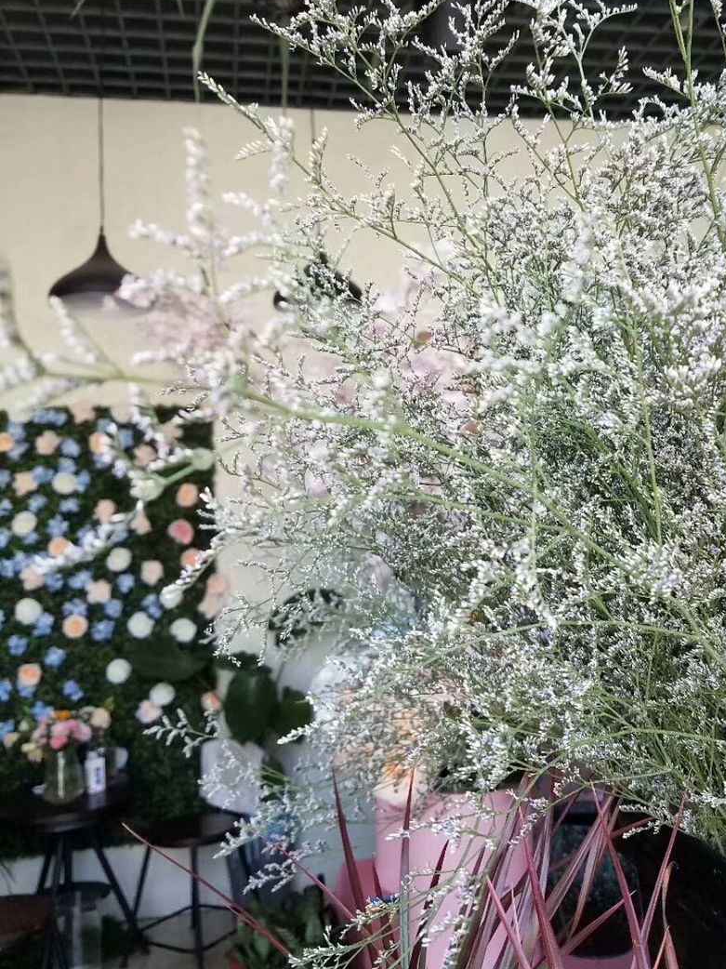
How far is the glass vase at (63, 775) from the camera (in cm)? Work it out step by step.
Edge pixels: (63, 747), (63, 805)
Physical span ≈ 22.2 cm
Apparent span = 805 - 747 = 58 px
Focal length ≈ 940 px
Distance = focal length × physical span / apparent span = 940 × 22.2 / 58 = 359.8 cm
